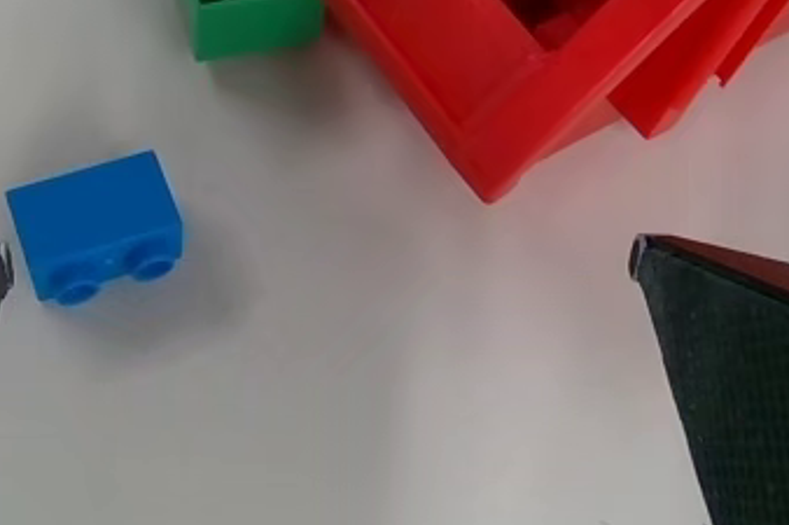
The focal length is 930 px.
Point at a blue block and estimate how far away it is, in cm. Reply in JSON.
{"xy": [99, 227], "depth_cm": 17.6}
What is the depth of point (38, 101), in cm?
21.9
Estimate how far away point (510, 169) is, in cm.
17.1
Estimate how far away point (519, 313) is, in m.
0.20
